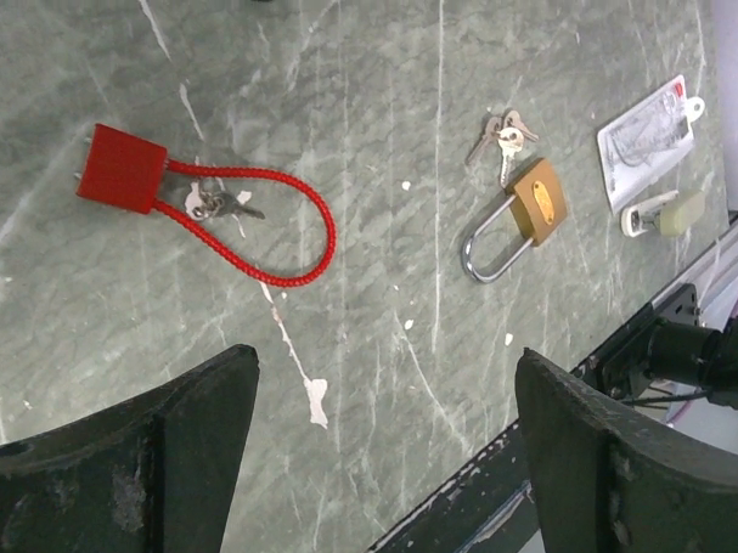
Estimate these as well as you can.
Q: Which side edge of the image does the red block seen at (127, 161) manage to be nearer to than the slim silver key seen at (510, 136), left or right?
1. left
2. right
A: 1. left
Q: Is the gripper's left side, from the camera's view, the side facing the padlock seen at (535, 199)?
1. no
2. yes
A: 1. no
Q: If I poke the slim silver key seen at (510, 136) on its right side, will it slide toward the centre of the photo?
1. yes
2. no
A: 1. yes
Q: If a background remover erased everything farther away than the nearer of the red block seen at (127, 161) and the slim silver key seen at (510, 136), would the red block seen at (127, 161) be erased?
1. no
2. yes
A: 1. no
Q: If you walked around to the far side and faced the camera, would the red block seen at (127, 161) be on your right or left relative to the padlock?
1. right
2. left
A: 1. right
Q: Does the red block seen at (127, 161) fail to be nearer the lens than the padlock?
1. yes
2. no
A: 2. no
